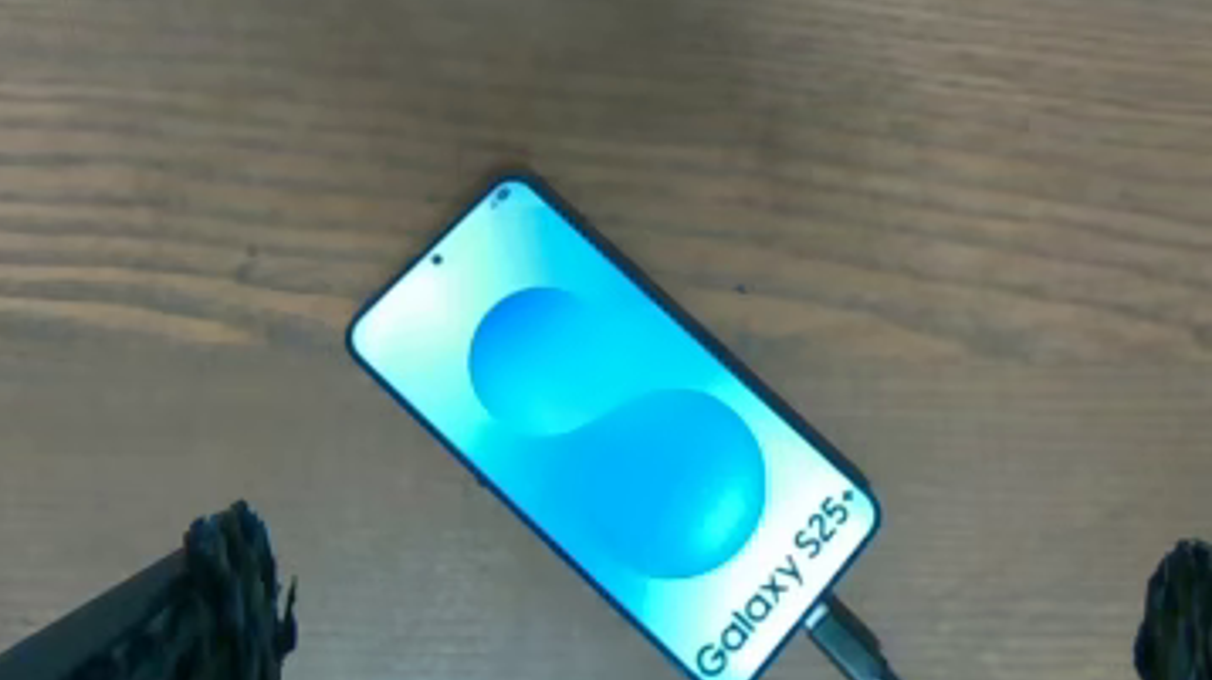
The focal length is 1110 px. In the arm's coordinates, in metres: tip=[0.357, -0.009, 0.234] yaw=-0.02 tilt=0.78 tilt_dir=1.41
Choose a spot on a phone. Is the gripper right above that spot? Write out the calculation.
Phone: pixel (672, 475)
Going straight down, the gripper lands at: (589, 586)
Offset right in the image ≈ 0.022 m
Offset up in the image ≈ 0.031 m
Image right, in the arm's axes = (cos(yaw), sin(yaw)) = (cos(-0.02), sin(-0.02)) = (1.000, -0.020)
Image up, in the arm's axes = (-sin(yaw), cos(yaw)) = (0.020, 1.000)
Move = offset right × image right + offset up × image up = 0.022 × (1.000, -0.020) + 0.031 × (0.020, 1.000) = (0.023, 0.031) m
Goal = tip + move = (0.357, -0.009) + (0.023, 0.031) = (0.380, 0.022) m
Length of the move = √(0.023² + 0.031²) = 0.039 m
Lined up (within 0.02 m)? 0.039 ≥ 0.02, so no
